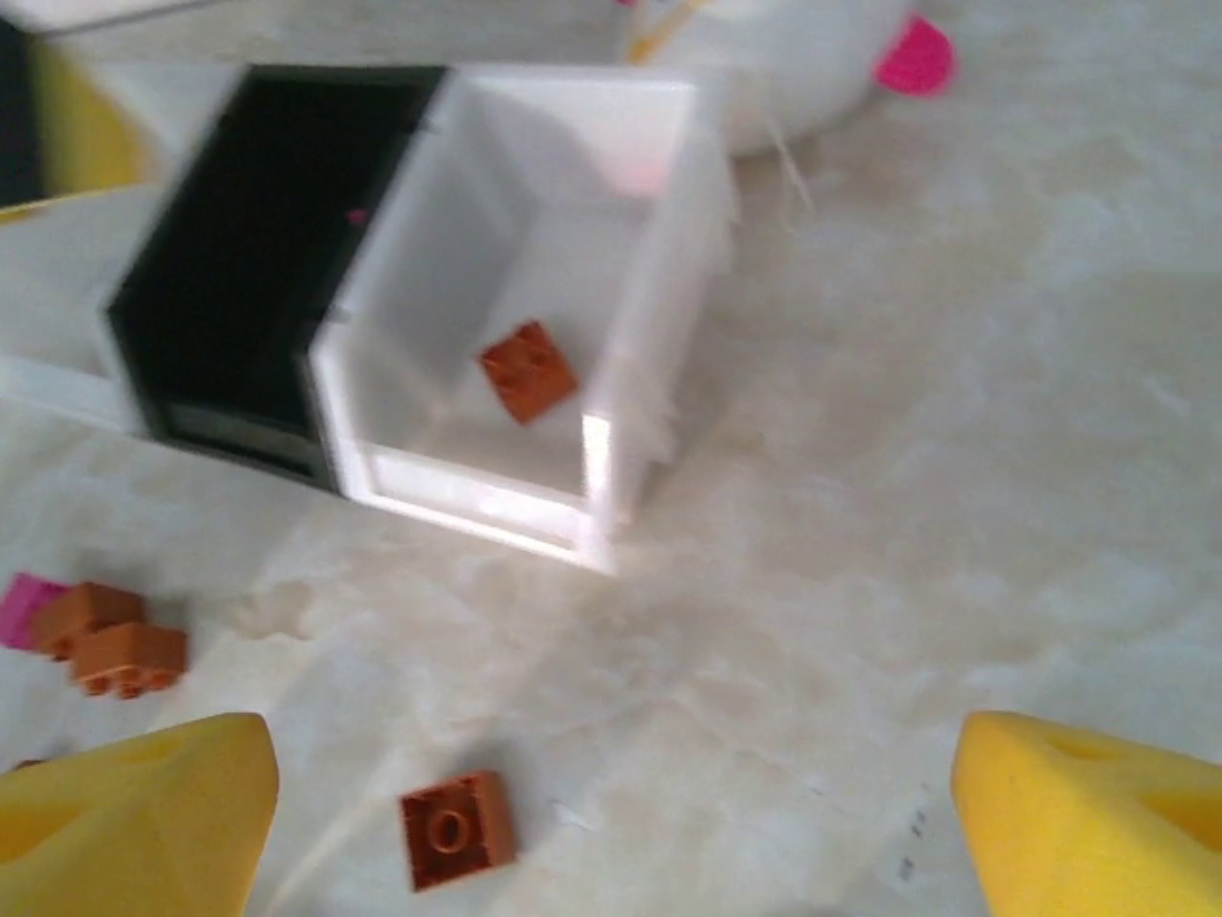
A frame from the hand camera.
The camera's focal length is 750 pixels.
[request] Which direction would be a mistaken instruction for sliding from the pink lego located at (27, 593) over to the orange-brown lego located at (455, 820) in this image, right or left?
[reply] left
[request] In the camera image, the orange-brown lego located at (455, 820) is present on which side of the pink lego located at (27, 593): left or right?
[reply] right
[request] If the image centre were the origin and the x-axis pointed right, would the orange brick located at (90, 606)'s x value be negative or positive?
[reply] negative
